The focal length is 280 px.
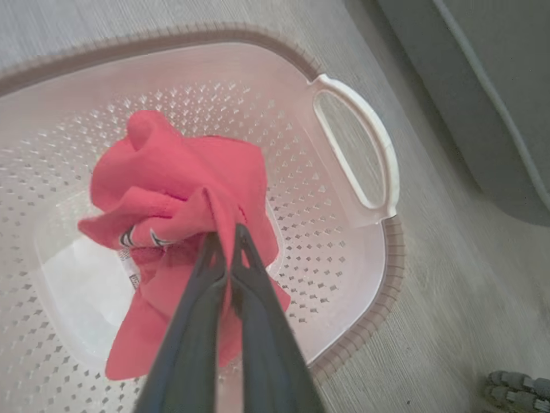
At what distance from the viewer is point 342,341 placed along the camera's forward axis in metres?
0.201

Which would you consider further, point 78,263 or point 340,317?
point 78,263

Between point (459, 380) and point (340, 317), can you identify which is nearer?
point (340, 317)

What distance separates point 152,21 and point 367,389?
0.584 m

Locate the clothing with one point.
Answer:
(176, 171)

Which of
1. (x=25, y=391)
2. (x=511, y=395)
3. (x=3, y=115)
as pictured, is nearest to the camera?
(x=3, y=115)

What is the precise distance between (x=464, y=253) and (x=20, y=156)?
1.974 ft

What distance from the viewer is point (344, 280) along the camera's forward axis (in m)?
0.237

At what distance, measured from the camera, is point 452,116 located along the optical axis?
1.321 feet

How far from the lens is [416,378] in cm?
43.0

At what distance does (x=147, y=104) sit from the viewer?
8.33 inches

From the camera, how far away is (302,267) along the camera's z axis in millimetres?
280

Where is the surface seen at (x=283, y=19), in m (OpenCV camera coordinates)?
(0.014, -0.309, 0.453)

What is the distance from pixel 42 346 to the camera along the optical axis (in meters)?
0.222

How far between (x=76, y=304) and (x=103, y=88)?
219mm

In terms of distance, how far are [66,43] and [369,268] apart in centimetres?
42.2

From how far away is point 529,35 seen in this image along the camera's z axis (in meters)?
0.304

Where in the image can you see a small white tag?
(132,268)

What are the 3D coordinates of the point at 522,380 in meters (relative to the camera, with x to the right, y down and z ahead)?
(0.298, 0.209, 0.362)
